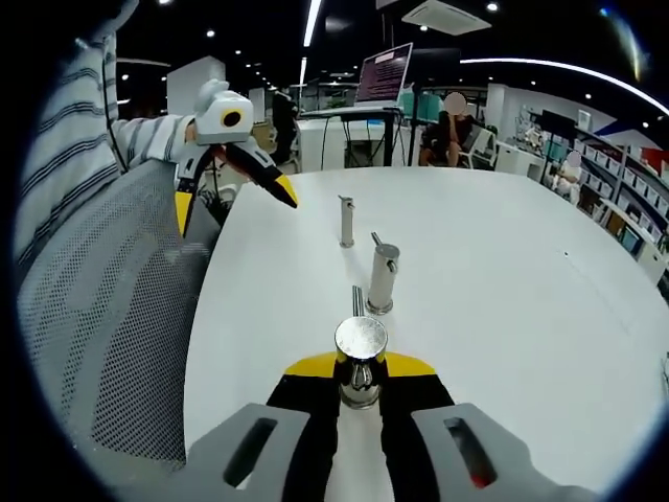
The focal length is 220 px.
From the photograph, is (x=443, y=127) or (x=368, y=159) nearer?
(x=443, y=127)

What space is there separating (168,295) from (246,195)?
0.305m

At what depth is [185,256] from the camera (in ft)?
0.807

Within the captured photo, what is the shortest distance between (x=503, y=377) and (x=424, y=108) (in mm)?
1940

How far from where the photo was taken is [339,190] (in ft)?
1.434

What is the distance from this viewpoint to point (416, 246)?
0.281m

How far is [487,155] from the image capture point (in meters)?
2.690

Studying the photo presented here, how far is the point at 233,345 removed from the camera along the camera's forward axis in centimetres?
16.4

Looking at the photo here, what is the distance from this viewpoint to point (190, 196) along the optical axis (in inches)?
7.41

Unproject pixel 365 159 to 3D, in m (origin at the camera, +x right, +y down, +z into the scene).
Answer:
(0.194, -1.103, 2.365)

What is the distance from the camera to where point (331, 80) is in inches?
163.63

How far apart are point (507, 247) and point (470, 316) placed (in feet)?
0.577

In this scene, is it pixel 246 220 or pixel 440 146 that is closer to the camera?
pixel 246 220

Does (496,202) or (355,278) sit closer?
(355,278)

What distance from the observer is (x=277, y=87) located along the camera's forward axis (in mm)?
4129

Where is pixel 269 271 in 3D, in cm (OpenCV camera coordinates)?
(-9.0, 1.7, 24.3)

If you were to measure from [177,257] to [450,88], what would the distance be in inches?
244.80

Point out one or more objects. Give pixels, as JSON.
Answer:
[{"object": "held pin", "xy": [361, 361]}]
